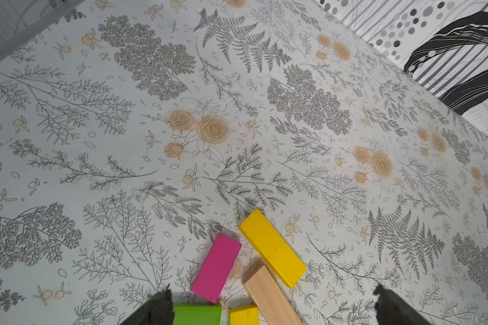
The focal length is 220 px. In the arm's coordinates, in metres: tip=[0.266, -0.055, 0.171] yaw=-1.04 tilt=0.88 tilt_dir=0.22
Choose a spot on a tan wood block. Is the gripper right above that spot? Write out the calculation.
Tan wood block: pixel (276, 311)
Spot straight below the gripper: (220, 277)
Offset right in the picture ~ 0.064 m
Offset up in the picture ~ -0.034 m
Picture right, in the arm's axes = (cos(yaw), sin(yaw)) = (cos(-1.04), sin(-1.04)) = (0.506, -0.862)
Picture up, in the arm's axes = (-sin(yaw), cos(yaw)) = (0.862, 0.506)
Move = offset right * picture right + offset up * picture up = 0.064 * (0.506, -0.862) + (-0.034) * (0.862, 0.506) = (0.003, -0.072) m
New position = tip + move = (0.266, -0.055) + (0.003, -0.072) = (0.269, -0.127) m
Distance to move = sqrt(0.003**2 + (-0.072)**2) = 0.072 m
Lined up (within 0.02 m)? 0.072 >= 0.02, so no
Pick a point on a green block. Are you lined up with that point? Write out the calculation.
Green block: pixel (195, 323)
Spot straight below the gripper: (220, 277)
Offset right in the picture ~ -0.021 m
Offset up in the picture ~ -0.038 m
Picture right, in the arm's axes = (cos(yaw), sin(yaw)) = (cos(-1.04), sin(-1.04)) = (0.506, -0.862)
Picture up, in the arm's axes = (-sin(yaw), cos(yaw)) = (0.862, 0.506)
Move = offset right * picture right + offset up * picture up = -0.021 * (0.506, -0.862) + (-0.038) * (0.862, 0.506) = (-0.043, -0.001) m
New position = tip + move = (0.266, -0.055) + (-0.043, -0.001) = (0.223, -0.056) m
Distance to move = sqrt((-0.043)**2 + (-0.001)**2) = 0.043 m
Lined up (within 0.02 m)? 0.043 >= 0.02, so no
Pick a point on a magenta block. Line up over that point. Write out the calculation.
Magenta block: pixel (216, 267)
Spot straight below the gripper: (220, 277)
Offset right in the picture ~ -0.005 m
Offset up in the picture ~ 0.010 m
Picture right, in the arm's axes = (cos(yaw), sin(yaw)) = (cos(-1.04), sin(-1.04)) = (0.506, -0.862)
Picture up, in the arm's axes = (-sin(yaw), cos(yaw)) = (0.862, 0.506)
Move = offset right * picture right + offset up * picture up = -0.005 * (0.506, -0.862) + 0.010 * (0.862, 0.506) = (0.006, 0.009) m
New position = tip + move = (0.266, -0.055) + (0.006, 0.009) = (0.272, -0.046) m
Distance to move = sqrt(0.006**2 + 0.009**2) = 0.011 m
Lined up already (within 0.02 m)? 0.011 < 0.02, so yes
